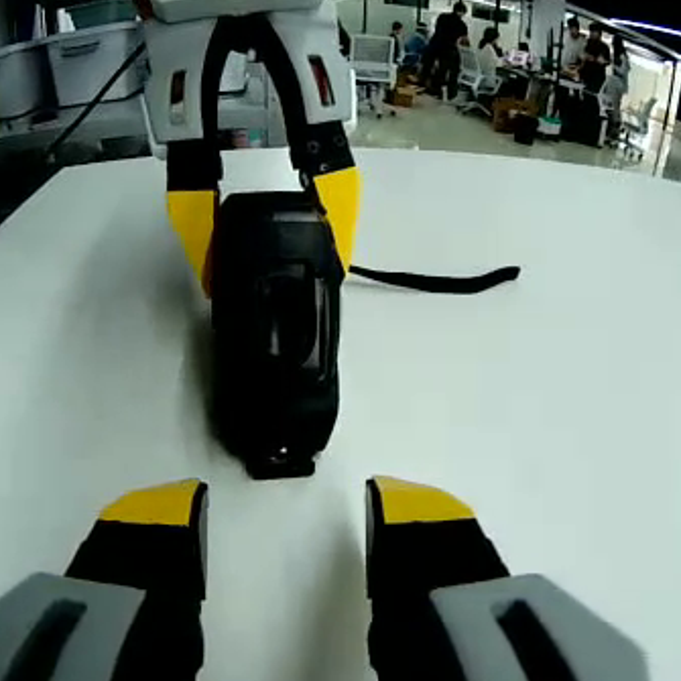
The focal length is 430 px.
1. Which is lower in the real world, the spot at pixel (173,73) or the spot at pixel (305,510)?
spot at pixel (305,510)
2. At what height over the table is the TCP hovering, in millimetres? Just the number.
26
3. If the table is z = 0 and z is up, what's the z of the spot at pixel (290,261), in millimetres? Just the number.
75
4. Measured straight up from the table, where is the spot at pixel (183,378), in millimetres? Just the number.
0
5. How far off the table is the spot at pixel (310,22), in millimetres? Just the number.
151
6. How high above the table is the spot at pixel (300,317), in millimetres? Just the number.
60
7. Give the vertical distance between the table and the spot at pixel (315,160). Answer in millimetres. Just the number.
92
